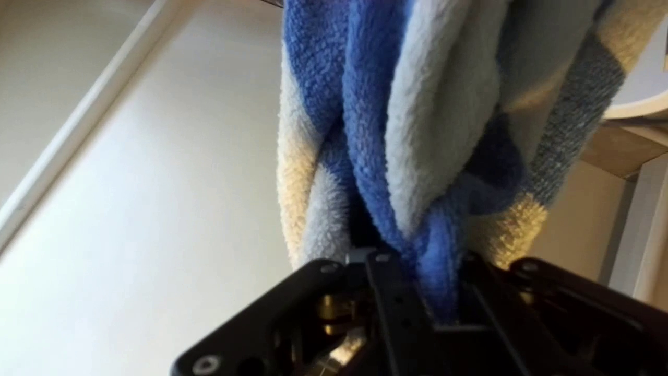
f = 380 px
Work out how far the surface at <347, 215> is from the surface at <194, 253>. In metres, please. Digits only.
1.078

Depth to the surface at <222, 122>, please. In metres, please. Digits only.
1.274

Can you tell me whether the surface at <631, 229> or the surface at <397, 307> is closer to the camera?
surface at <397, 307>

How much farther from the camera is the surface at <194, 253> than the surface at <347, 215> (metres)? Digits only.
0.979

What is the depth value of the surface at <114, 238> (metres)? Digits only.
1.098

